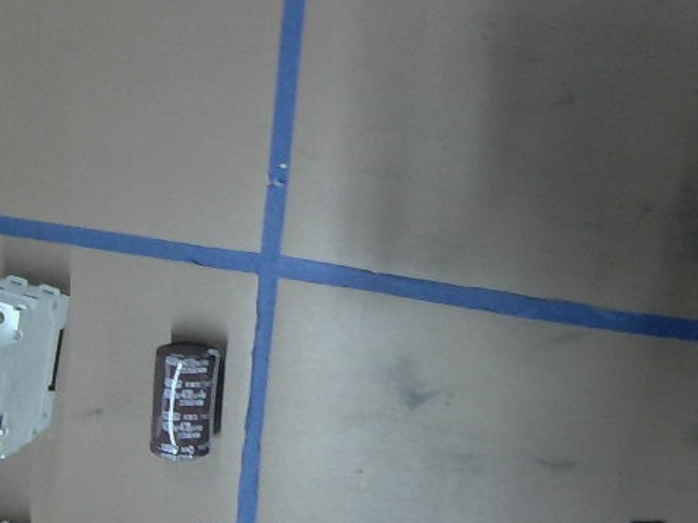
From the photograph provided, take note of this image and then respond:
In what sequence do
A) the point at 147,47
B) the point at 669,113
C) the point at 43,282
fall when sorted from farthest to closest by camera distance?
1. the point at 43,282
2. the point at 147,47
3. the point at 669,113

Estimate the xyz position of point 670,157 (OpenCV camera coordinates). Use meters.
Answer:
(0.143, -0.046, 0.300)

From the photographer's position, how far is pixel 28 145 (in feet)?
1.119

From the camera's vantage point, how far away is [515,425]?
0.324 m

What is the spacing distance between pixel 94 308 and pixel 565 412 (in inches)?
9.42

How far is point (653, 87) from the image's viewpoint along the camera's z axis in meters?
0.297

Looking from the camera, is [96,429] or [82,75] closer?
[82,75]

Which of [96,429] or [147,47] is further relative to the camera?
[96,429]

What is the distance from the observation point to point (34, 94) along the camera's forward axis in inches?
13.28

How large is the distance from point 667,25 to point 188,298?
252 mm

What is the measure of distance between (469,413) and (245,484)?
12.1cm

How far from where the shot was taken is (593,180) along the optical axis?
30.5 centimetres

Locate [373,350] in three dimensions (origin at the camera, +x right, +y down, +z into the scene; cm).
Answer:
(1.2, 4.4, 32.9)

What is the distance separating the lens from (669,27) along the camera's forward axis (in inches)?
11.56

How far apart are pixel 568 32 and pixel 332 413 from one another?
208mm

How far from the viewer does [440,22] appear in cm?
30.7

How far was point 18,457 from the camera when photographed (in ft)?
1.191

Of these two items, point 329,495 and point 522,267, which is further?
point 329,495

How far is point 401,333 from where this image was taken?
326 mm

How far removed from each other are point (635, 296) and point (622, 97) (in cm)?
9.0

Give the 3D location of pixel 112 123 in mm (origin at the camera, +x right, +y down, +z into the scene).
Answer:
(-114, -66, 334)

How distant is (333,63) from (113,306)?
16.2 cm

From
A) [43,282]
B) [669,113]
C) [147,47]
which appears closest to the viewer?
[669,113]
